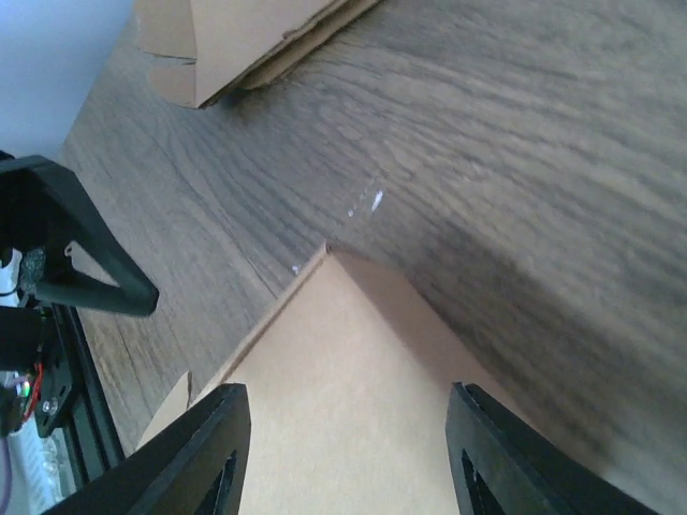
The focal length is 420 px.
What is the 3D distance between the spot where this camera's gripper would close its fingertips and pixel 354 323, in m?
0.05

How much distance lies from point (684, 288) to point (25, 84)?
713 millimetres

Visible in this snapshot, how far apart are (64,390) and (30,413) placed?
6.7 cm

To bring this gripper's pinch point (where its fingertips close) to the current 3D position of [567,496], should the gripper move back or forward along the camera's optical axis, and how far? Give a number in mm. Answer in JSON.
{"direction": "back", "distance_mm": 42}

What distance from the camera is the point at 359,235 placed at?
0.23 meters

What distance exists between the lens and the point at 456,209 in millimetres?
197

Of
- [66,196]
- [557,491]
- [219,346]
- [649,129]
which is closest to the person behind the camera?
[557,491]

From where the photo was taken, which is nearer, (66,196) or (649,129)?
(649,129)

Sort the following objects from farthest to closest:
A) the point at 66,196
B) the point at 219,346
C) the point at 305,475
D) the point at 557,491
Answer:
the point at 219,346, the point at 66,196, the point at 305,475, the point at 557,491

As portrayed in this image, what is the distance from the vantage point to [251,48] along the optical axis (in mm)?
299

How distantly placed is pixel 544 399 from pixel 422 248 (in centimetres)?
8.3

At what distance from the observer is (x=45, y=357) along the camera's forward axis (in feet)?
1.33

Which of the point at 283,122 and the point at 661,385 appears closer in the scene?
the point at 661,385

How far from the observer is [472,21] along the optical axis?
0.22 meters

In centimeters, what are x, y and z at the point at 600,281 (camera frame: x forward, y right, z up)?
(15.5, 9.7, -0.9)

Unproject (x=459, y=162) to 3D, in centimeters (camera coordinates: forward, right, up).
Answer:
(20.2, 5.7, 4.6)

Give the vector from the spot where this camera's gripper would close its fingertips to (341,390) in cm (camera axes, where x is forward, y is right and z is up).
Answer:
(4.2, -0.1, -0.9)

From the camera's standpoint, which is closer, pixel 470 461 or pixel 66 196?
pixel 470 461

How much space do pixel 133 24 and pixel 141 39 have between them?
0.22 metres

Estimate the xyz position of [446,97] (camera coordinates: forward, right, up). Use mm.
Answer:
(215, 54, 83)

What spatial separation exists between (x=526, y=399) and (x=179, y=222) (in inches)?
11.19

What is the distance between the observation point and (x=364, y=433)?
5.06 inches

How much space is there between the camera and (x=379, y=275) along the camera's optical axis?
175mm

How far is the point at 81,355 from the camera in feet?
1.27

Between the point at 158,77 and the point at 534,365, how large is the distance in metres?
0.33

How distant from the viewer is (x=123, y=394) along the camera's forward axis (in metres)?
0.33

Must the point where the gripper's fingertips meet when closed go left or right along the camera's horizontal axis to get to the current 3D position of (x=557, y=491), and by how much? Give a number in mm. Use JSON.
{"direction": "right", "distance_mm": 27}
